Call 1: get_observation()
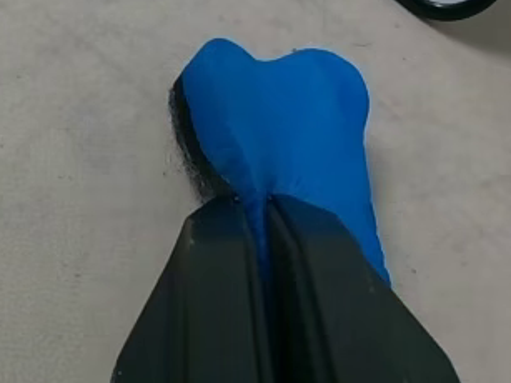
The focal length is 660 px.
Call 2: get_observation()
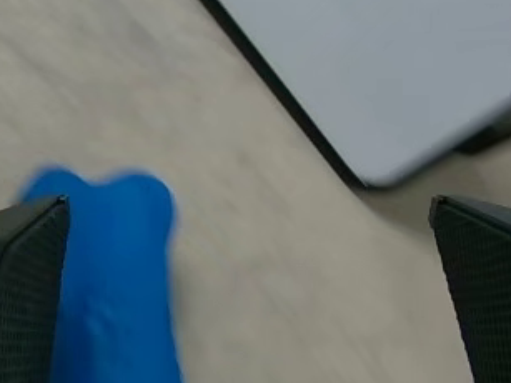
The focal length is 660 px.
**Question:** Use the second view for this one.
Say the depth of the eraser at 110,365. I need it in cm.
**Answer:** about 12.8 cm

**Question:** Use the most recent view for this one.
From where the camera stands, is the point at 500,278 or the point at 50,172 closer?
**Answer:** the point at 500,278

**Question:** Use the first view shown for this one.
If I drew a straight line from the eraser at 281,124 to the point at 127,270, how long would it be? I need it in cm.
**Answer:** about 3.7 cm

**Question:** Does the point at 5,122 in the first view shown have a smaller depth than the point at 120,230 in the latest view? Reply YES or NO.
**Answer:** YES

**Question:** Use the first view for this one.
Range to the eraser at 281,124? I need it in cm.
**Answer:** about 11.7 cm

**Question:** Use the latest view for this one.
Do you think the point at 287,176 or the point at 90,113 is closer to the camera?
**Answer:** the point at 90,113

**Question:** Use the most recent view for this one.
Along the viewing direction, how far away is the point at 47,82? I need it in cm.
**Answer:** about 18.2 cm

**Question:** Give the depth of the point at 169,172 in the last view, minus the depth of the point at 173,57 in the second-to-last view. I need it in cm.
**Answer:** 5.1 cm

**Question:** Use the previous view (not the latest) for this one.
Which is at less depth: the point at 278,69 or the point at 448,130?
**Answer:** the point at 278,69

